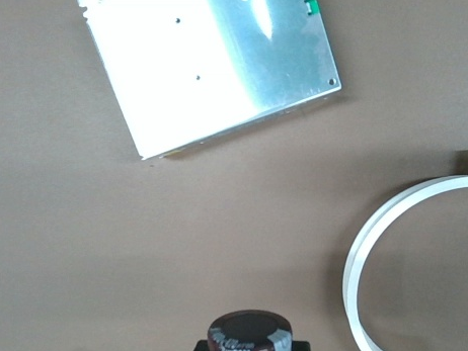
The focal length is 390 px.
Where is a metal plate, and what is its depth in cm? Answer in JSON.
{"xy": [207, 58], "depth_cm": 23.1}
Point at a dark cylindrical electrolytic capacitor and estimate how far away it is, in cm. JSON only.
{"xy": [249, 341], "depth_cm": 13.0}
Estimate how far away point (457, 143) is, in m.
0.27
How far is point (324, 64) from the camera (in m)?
0.23
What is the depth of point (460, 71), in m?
0.26
